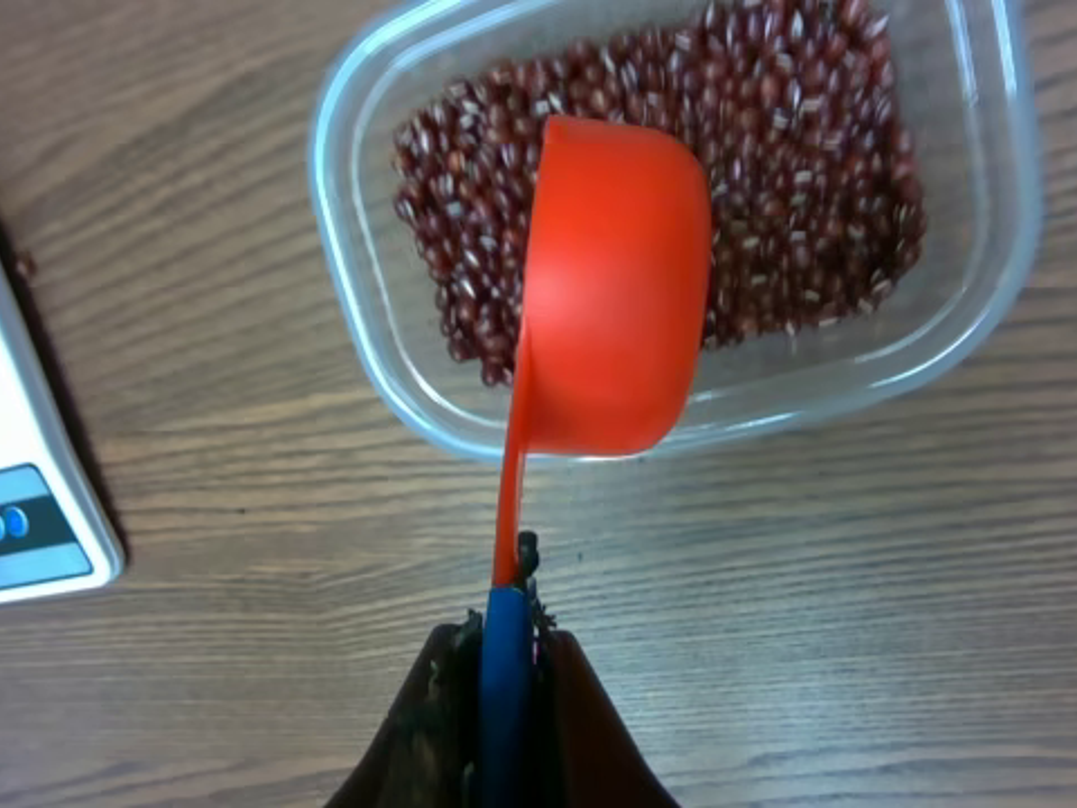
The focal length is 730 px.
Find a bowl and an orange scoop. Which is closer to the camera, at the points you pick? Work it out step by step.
Bowl: at (972, 167), depth ≈ 15.7 cm
Orange scoop: at (618, 243), depth ≈ 11.6 cm
Depths: 11.6 < 15.7
Closer: orange scoop
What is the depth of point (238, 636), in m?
0.321
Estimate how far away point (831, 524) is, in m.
0.244
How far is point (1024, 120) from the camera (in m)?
0.144
